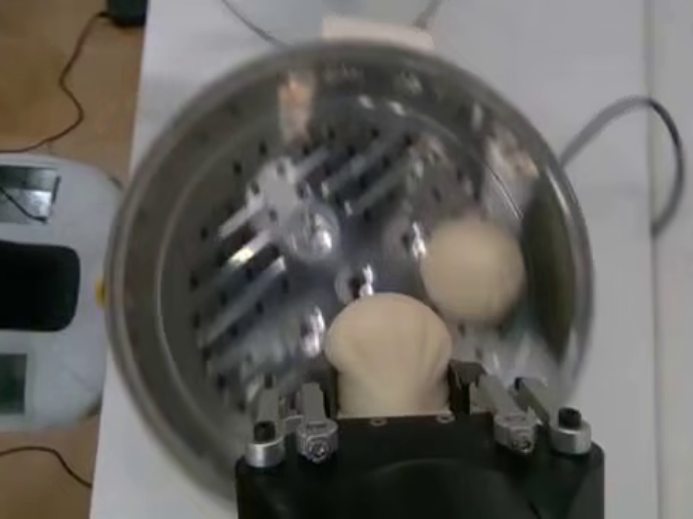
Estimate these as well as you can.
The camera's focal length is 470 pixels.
Do you think the held bun at pixel column 388, row 353 or the steamer tray at pixel column 267, row 253 is closer to the camera?
a) the steamer tray
b) the held bun
b)

Are the camera and the spot at column 127, row 405 separated by more than 20 centimetres?
a) No
b) Yes
b)

The spot at column 380, row 192 is how far from the camera?
a) 35.1 centimetres
b) 9.7 centimetres
c) 18.4 centimetres
a)

Need to know how much deeper the spot at column 158, row 428 is than the spot at column 431, row 429.
a) 11.3 centimetres
b) 26.7 centimetres
c) 17.3 centimetres
a)

How far are the steamer tray at pixel column 267, row 253 and the held bun at pixel column 388, row 353 from each other?
a) 9.8 centimetres
b) 15.1 centimetres
c) 6.3 centimetres
b)

How far is the spot at column 333, row 79 from me, looking through this camera?
a) 31.1 centimetres
b) 15.6 centimetres
a)

